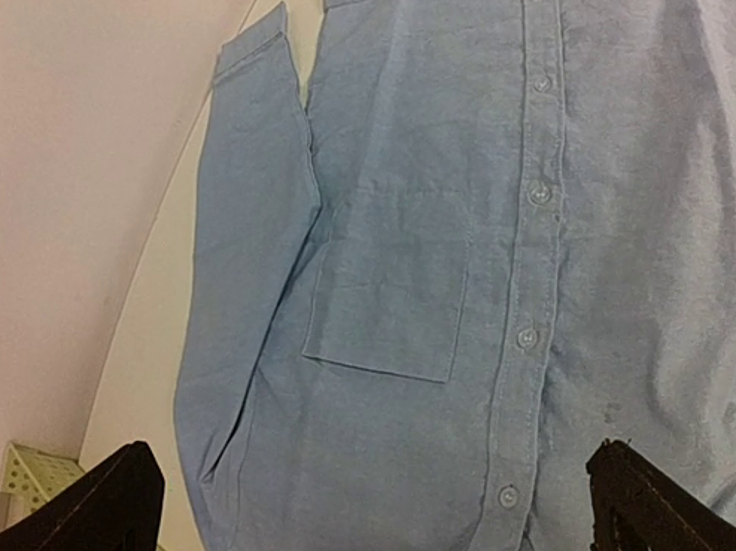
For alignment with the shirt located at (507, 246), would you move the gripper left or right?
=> right
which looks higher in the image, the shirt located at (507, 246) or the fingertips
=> the shirt located at (507, 246)
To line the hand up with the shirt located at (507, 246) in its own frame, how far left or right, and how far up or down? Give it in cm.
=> right 8.1 and down 5.5
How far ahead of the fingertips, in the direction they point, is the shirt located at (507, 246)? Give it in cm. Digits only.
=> 20.3
